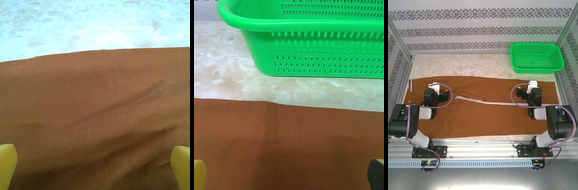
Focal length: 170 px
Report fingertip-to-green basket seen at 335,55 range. 0.169 meters.
